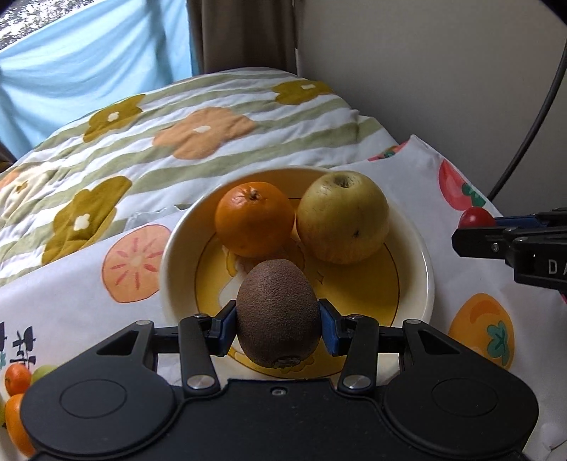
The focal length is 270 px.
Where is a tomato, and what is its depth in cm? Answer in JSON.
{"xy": [477, 216], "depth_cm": 13.2}
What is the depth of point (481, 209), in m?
0.134
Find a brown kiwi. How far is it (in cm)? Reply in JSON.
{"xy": [277, 312], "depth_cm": 12.3}
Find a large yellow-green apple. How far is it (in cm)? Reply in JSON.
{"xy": [343, 216], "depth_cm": 17.1}
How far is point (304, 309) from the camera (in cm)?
12.6
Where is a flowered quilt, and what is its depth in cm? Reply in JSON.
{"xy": [177, 116], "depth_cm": 74.0}
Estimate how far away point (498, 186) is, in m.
0.399
